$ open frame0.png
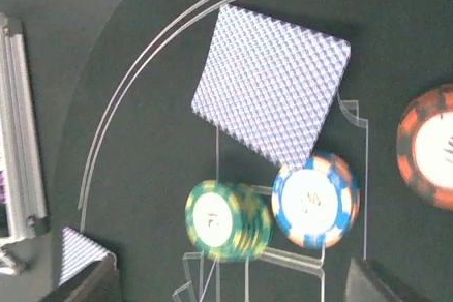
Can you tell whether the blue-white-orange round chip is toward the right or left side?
right
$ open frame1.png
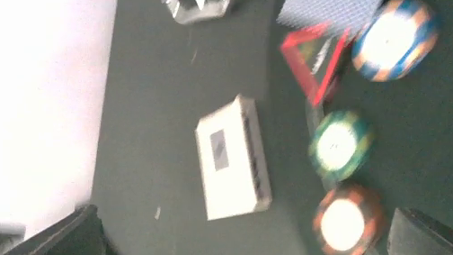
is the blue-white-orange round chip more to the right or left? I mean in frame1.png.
right
